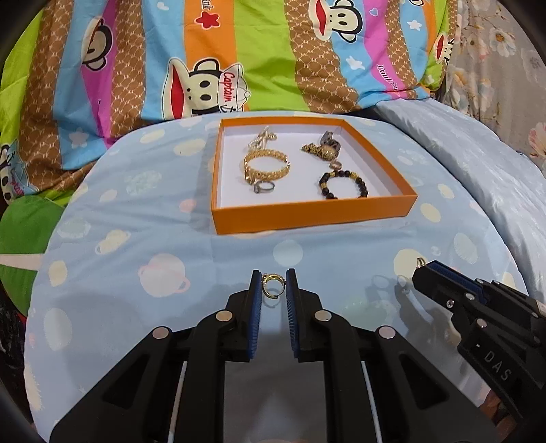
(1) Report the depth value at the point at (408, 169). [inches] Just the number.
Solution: 11.0
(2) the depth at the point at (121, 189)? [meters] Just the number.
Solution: 0.222
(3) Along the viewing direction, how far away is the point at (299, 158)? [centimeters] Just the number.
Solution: 27.3
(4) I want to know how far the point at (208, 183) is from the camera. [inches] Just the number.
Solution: 9.1
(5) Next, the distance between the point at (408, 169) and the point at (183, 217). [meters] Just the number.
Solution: 0.328
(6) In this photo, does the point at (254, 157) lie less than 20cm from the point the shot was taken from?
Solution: No.
